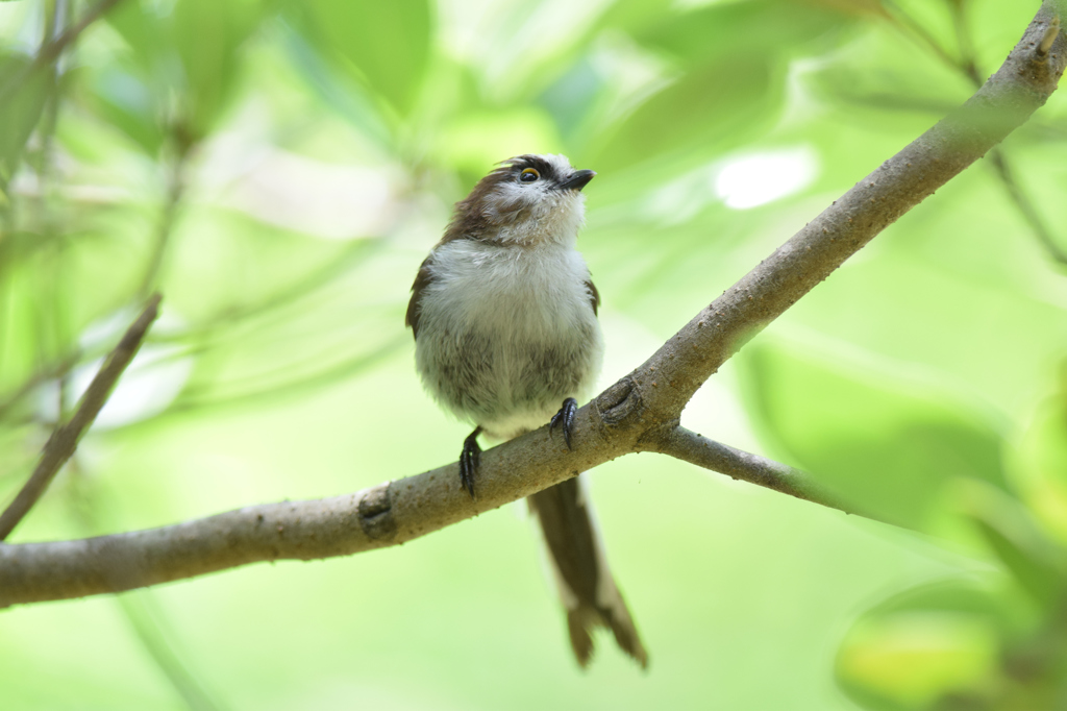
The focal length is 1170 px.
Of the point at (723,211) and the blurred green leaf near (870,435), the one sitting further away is the point at (723,211).
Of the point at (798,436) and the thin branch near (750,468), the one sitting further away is the thin branch near (750,468).
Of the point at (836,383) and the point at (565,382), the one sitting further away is the point at (565,382).
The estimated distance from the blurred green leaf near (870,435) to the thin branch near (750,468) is 5.0 centimetres.
